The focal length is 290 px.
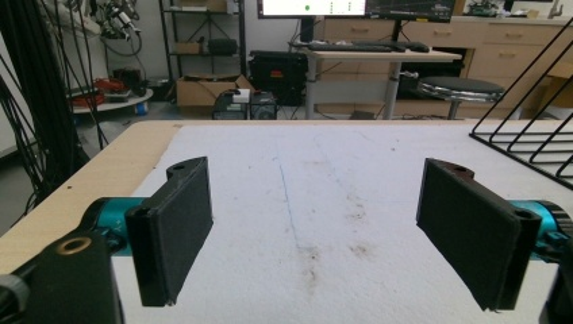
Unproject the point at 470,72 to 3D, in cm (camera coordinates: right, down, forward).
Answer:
(156.9, -74.7, 245.7)

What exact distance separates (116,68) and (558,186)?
333.9 cm

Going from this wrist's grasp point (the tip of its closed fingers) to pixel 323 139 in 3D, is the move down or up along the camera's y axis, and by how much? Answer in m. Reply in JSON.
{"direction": "up", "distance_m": 0.034}

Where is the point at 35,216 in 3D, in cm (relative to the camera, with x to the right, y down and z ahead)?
(-22.0, 5.0, 25.5)

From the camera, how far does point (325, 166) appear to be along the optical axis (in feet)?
1.035

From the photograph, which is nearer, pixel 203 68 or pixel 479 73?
pixel 479 73

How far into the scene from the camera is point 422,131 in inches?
16.54

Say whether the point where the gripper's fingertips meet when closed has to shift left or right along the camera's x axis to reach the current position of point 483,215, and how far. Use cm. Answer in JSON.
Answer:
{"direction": "right", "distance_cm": 4.0}

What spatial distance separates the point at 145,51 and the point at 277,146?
299.9 centimetres

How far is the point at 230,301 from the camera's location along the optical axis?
16.3 cm

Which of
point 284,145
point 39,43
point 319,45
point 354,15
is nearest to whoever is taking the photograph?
point 284,145

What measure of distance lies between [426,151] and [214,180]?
25.5cm

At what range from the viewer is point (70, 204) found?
0.897 feet

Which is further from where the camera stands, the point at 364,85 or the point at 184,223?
the point at 364,85

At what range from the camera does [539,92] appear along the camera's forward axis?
2530 mm

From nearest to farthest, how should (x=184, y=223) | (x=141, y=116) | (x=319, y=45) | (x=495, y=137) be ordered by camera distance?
(x=184, y=223), (x=495, y=137), (x=319, y=45), (x=141, y=116)

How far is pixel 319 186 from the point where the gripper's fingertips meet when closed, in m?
0.168

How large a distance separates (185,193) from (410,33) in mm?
2627

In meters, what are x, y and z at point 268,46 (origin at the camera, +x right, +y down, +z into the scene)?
(-0.171, -1.134, 2.910)

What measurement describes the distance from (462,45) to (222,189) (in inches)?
107.72

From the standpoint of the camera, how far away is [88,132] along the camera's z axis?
2.099m

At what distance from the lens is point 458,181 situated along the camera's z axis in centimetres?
8.5

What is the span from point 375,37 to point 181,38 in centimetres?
187.4

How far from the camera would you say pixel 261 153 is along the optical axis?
0.343 meters

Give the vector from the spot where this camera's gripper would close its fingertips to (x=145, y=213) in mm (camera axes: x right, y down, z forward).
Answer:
(-43, 6, -46)

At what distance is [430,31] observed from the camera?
7.514 ft

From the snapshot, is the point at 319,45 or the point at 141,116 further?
the point at 141,116
